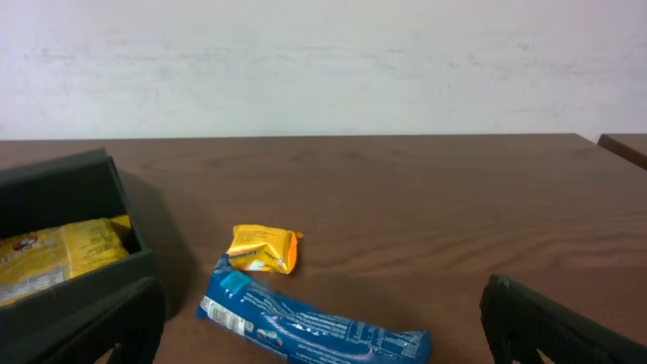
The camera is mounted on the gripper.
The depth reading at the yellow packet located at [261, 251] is 12.2 inches.
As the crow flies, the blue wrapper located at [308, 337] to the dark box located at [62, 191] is 11.8 inches.
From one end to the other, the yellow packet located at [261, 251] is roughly 2.4 inches.
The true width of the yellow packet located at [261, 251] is 1.7 inches.
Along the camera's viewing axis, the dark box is 13.3 inches out.
